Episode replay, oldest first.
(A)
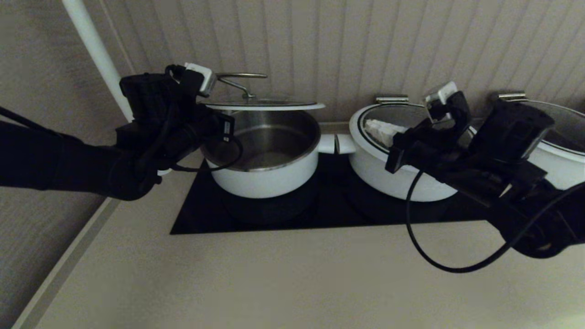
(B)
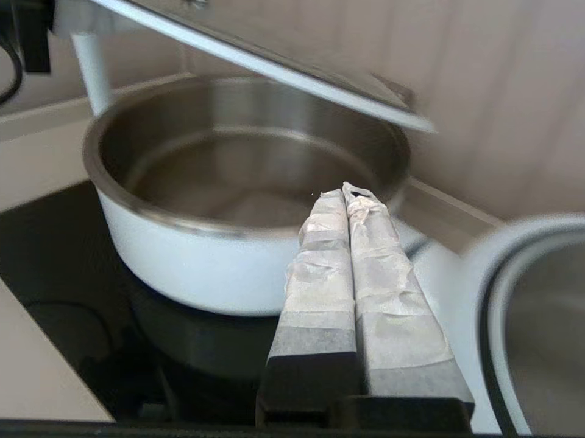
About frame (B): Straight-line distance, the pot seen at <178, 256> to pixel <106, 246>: 0.151 m.
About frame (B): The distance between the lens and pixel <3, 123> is 0.576 m.
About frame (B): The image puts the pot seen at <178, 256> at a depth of 0.322 m.
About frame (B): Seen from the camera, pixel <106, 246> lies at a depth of 0.429 m.
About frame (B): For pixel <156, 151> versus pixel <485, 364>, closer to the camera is pixel <485, 364>.
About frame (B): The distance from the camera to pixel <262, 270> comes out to 0.321 m.
